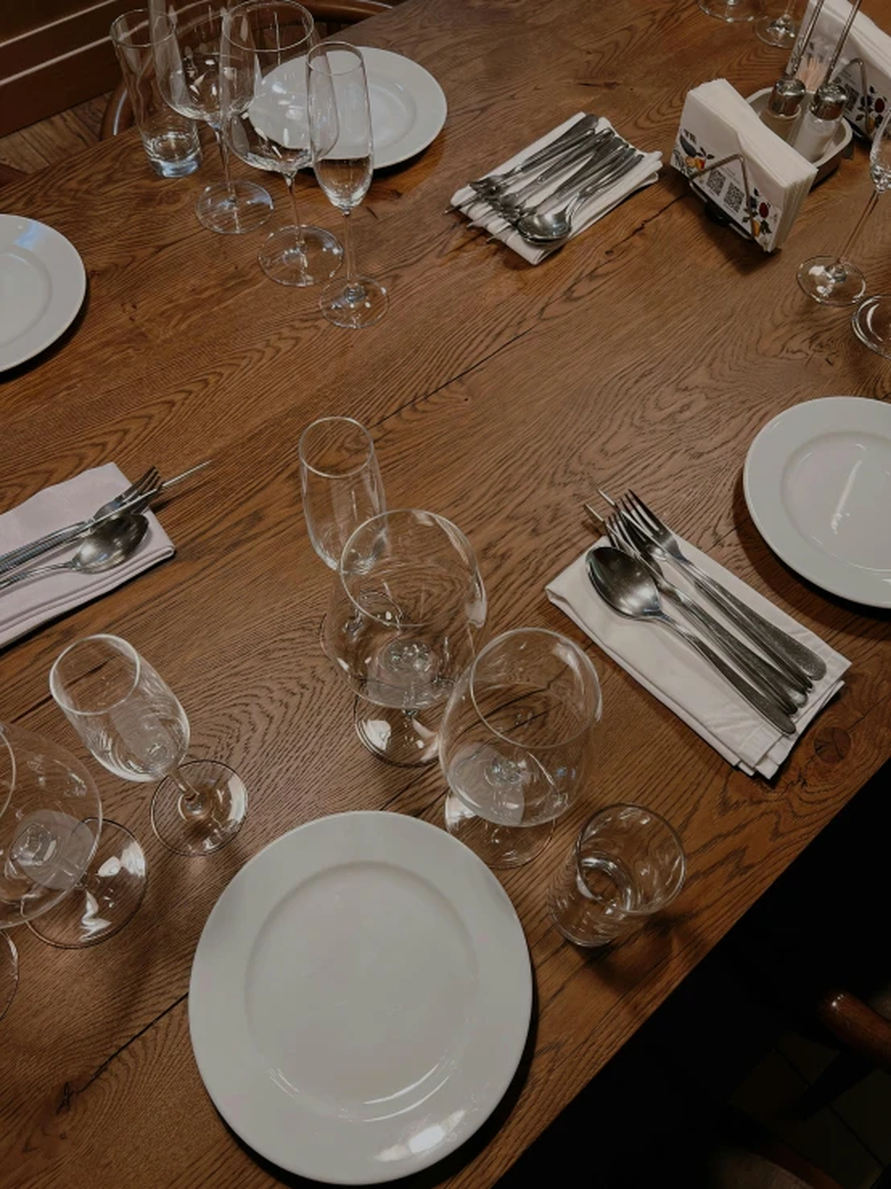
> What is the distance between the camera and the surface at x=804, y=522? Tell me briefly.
Close to 101.7 centimeters.
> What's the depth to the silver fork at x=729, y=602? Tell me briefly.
About 97.0 centimeters.
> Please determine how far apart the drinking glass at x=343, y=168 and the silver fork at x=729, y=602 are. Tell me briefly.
40.4 centimeters or so.
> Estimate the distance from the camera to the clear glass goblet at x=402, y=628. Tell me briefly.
Its depth is about 85.6 centimeters.
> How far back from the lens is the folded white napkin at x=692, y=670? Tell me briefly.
Roughly 94.2 centimeters.
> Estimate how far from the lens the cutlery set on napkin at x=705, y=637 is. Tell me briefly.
95.3 centimeters from the camera.
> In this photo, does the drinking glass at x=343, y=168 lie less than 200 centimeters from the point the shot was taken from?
yep
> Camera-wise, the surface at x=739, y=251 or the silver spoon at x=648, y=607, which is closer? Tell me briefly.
That would be the silver spoon at x=648, y=607.
